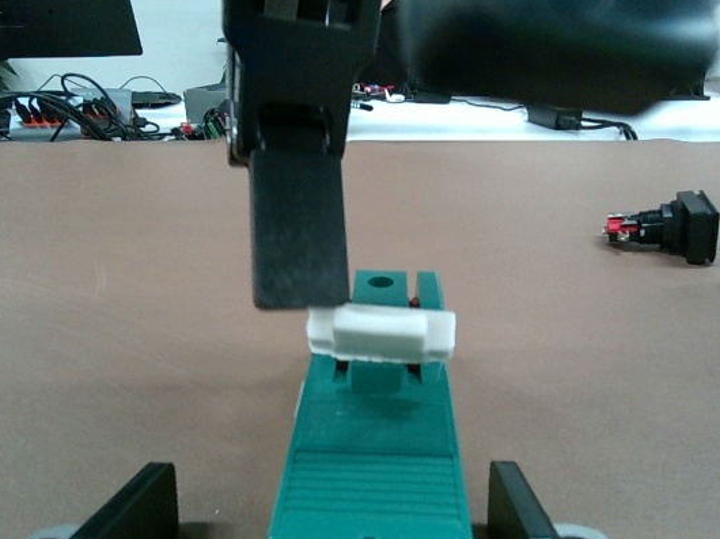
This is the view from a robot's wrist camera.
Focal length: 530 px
| the white lever end-to-end length | 0.037 m |
| Euclidean the white lever seen at (381, 334)–the load switch seen at (376, 465) | 0.032 m |
| the white lever camera range | 0.127 m |
| breadth of the white lever | 0.014 m |
| lens-to-load switch distance | 0.128 m |
